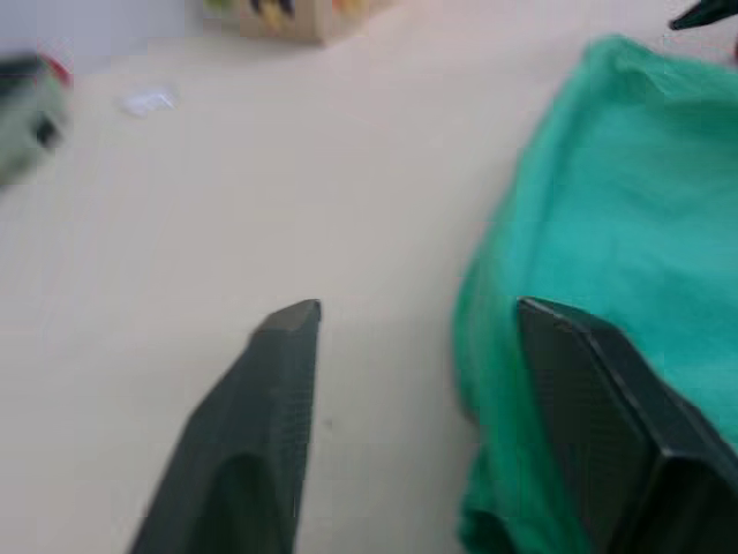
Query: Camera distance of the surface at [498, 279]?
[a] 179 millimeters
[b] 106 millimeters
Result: [b]
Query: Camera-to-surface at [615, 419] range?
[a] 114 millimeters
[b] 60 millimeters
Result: [b]
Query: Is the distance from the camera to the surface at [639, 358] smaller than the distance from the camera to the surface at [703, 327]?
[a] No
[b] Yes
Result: [b]
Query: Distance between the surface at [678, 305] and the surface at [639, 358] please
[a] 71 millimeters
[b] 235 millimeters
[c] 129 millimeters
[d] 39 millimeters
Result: [a]
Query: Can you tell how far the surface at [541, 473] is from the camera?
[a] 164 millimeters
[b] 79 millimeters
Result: [b]
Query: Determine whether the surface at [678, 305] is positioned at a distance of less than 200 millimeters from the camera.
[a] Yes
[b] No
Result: [a]
